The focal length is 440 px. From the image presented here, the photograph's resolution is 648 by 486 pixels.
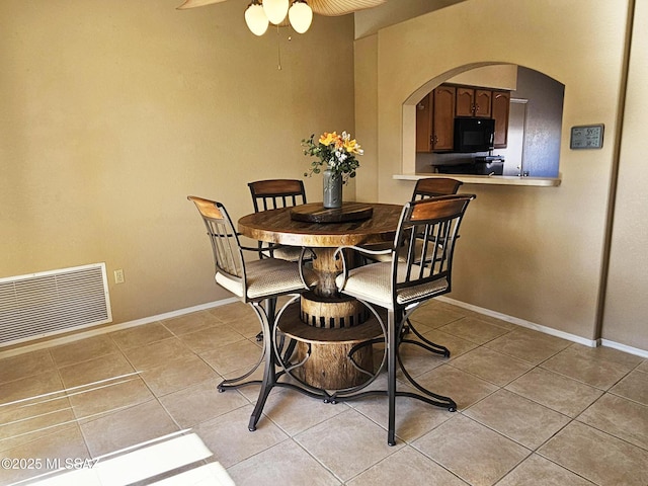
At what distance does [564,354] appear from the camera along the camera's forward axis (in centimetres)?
285

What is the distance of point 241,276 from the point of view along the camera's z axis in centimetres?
214

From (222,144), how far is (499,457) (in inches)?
119

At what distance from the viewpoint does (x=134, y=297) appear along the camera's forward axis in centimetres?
351

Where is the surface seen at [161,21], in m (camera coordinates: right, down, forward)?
(-1.22, -1.67, 3.34)

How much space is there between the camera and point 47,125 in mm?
3004

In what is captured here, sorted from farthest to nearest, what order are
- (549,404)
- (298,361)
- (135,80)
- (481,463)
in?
(135,80), (298,361), (549,404), (481,463)

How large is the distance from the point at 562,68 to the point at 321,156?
1.71 m

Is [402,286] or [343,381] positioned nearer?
[402,286]

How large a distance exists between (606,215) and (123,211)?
3347 mm

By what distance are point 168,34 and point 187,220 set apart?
1.43m

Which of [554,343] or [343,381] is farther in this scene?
[554,343]

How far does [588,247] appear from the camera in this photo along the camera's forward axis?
2881 millimetres

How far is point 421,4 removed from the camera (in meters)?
4.67

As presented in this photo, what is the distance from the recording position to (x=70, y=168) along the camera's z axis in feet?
10.3

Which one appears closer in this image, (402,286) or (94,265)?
(402,286)

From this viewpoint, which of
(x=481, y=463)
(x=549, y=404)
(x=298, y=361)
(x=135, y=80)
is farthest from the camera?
(x=135, y=80)

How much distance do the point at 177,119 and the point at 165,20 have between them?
2.38ft

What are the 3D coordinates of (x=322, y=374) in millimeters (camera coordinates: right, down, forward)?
(-8, 733, 2480)

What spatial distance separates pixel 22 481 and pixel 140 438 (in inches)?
18.5

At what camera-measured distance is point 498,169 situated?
6207mm

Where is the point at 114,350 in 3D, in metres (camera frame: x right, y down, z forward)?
(-1.46, 0.75, 3.09)

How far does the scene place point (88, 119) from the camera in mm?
3152
